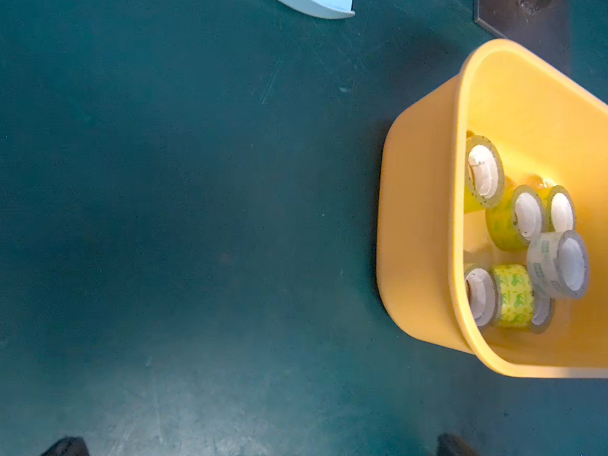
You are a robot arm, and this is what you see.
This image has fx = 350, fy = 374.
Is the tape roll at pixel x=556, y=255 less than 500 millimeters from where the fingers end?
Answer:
yes
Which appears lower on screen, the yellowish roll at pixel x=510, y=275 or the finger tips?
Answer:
the finger tips
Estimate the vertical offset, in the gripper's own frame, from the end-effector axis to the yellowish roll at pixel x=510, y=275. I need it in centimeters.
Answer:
down 3.1
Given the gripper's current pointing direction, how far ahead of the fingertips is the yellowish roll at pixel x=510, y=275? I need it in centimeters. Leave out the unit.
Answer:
12.3
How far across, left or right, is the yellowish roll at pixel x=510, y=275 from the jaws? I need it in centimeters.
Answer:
right 15.5
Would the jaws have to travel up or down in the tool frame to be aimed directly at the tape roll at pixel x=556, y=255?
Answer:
down
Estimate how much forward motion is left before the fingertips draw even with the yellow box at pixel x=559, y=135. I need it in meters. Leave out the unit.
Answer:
0.193
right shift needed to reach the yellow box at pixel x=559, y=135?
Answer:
yes
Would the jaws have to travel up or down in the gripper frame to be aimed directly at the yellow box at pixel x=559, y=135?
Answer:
up
